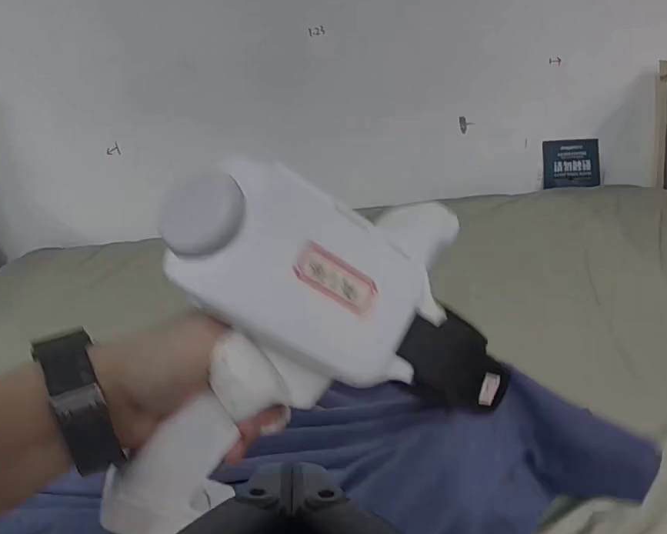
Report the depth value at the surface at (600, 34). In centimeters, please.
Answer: 92.3 cm
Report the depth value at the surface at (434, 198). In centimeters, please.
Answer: 115.0 cm
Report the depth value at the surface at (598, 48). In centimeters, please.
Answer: 94.0 cm
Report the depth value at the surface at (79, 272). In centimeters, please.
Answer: 96.9 cm
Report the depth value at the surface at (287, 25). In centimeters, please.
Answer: 98.2 cm
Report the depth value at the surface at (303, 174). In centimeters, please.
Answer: 114.1 cm
